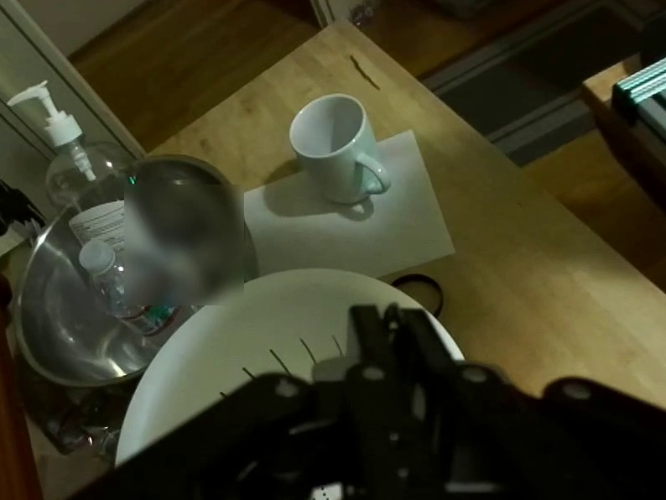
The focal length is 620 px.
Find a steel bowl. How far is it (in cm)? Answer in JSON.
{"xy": [79, 346], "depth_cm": 64.7}
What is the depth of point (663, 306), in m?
0.513
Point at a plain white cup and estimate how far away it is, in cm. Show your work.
Pixel: (344, 158)
Endpoints: (317, 99), (355, 201)
Span in pixels = sqrt((355 - 317)^2 + (201 - 99)^2) = 109 px
Real span: about 11.3 cm
Distance = focal length * real span / span in pixels = 620 * 11.3 / 109 = 64.3 cm
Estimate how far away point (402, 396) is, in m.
0.119
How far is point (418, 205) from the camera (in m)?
0.654
